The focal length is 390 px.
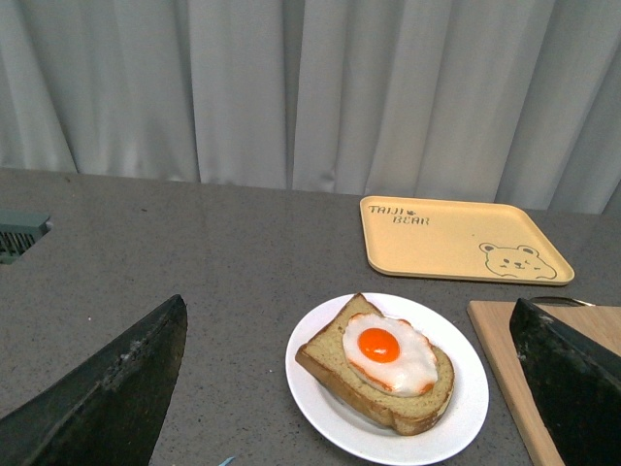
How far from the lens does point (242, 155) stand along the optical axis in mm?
732

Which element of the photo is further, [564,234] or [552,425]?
[564,234]

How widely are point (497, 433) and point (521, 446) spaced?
21 mm

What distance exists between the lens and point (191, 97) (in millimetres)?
699

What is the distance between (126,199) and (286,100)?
13.40 inches

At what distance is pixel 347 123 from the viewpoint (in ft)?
2.227

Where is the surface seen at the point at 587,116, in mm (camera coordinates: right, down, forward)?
(486, -213, 672)

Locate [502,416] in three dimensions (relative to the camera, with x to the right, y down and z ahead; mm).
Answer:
(187, 173, 374)

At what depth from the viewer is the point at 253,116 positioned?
2.245 feet

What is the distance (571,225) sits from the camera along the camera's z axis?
714mm

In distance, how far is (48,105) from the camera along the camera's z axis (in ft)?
2.314

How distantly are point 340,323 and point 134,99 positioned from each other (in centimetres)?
54.7

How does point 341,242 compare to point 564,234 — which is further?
point 564,234

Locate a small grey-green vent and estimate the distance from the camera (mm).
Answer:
[18,235], 615 mm

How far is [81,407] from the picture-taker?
2.44 inches

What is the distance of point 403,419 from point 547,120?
1.945 ft

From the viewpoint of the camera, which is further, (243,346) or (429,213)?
(429,213)

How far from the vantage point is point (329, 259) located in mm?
579
